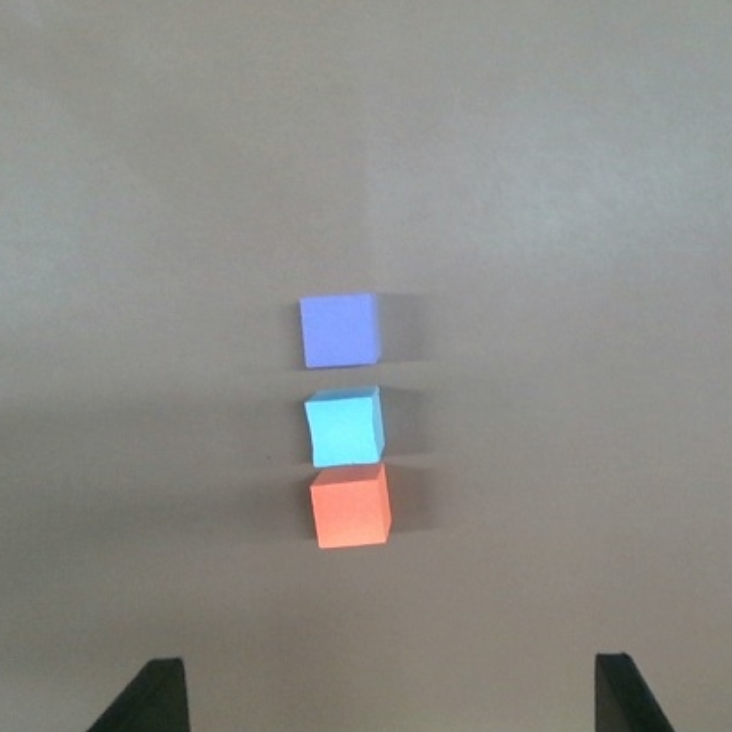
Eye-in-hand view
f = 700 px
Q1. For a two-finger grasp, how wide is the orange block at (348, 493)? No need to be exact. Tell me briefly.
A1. The real width of the orange block at (348, 493) is roughly 7 cm.

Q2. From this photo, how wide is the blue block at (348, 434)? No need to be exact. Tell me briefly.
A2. Side to side, the width of the blue block at (348, 434) is about 6 cm.

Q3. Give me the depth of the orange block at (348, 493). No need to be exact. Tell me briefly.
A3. The camera is separated from the orange block at (348, 493) by 63 cm.

